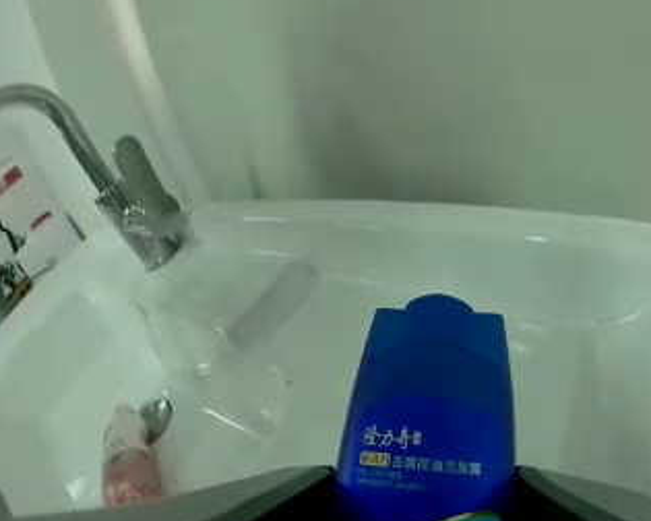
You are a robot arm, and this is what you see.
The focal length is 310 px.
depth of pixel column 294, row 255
Around 27.5 cm.
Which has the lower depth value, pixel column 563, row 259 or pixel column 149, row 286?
Pixel column 563, row 259 sits closer.
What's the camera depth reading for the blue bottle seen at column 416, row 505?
The camera is 5.9 cm from the blue bottle seen at column 416, row 505.
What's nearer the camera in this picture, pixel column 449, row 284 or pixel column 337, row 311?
It looks like pixel column 449, row 284 is nearer.
